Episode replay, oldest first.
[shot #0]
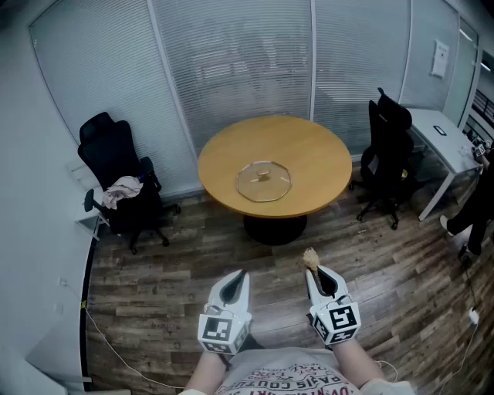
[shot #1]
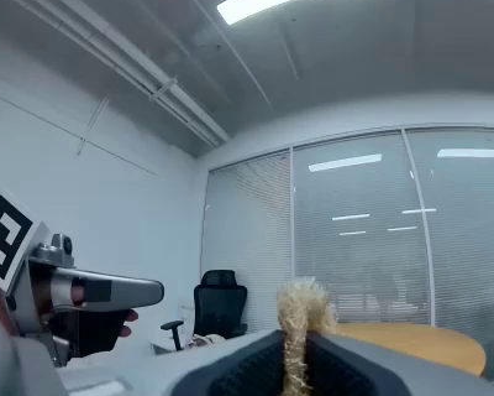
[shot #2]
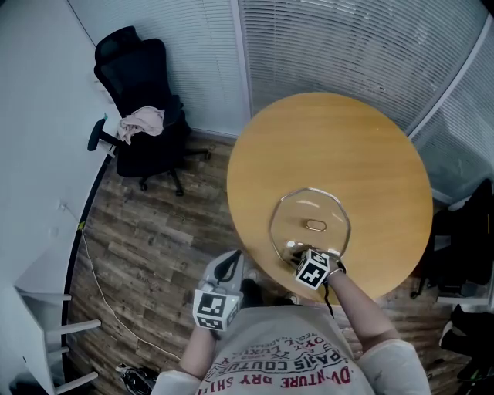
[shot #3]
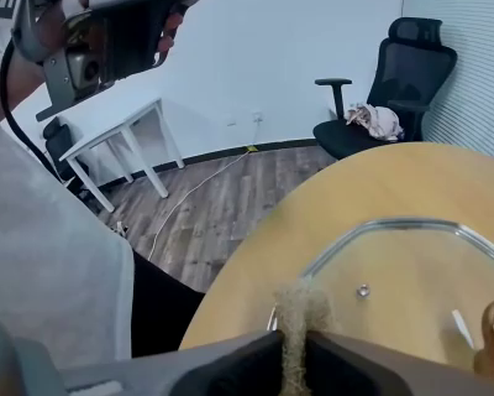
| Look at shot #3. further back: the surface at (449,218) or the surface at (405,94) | The surface at (405,94) |
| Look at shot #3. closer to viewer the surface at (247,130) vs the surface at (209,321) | The surface at (209,321) |
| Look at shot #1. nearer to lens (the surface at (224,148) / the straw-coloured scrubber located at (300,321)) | The straw-coloured scrubber located at (300,321) |
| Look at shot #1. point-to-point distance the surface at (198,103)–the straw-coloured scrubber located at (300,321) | 254 centimetres |
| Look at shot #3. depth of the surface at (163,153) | 212 centimetres |
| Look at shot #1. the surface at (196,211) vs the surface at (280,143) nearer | The surface at (280,143) |
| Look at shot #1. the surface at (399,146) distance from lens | 136 centimetres |
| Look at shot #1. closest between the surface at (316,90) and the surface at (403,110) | The surface at (403,110) |
